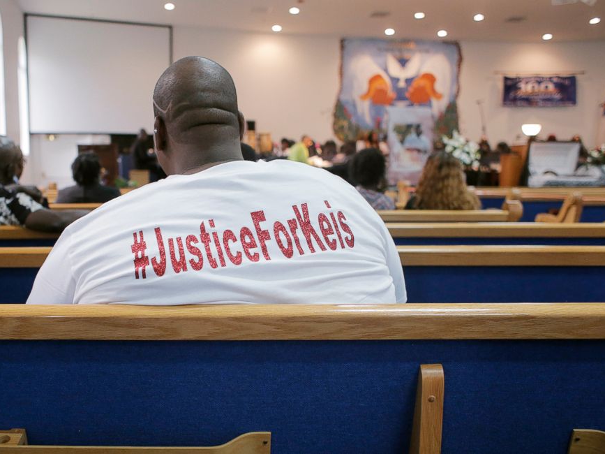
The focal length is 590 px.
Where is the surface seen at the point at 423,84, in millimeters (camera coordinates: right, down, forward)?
(2578, -3050, 12754)

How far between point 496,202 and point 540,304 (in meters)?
4.31

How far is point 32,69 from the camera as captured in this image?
34.7 feet

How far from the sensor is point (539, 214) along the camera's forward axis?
14.1 ft

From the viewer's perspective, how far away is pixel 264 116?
40.3 feet

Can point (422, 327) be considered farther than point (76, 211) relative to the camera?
No

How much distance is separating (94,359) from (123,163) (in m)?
10.0

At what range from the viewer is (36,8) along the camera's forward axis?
10.0 metres

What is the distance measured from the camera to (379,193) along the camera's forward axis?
11.3 ft

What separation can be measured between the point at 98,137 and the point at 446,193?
938 centimetres

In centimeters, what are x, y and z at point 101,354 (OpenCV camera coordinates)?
(-27, 17, 80)

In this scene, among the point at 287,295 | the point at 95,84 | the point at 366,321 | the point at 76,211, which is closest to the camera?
the point at 366,321

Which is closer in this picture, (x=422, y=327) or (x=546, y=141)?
(x=422, y=327)

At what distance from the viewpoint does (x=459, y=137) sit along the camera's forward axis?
7027mm

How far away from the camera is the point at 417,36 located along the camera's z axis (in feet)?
40.9

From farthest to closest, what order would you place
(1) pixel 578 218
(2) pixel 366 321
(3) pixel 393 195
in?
(3) pixel 393 195, (1) pixel 578 218, (2) pixel 366 321

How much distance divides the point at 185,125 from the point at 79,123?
35.1ft

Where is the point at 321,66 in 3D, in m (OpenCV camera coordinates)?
(0.39, -3.35, 12.44)

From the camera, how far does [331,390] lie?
0.83 metres

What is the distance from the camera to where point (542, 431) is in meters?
0.86

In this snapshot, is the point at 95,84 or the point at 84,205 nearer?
the point at 84,205

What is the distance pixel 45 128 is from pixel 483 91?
29.6 feet

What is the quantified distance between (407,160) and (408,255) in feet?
38.2
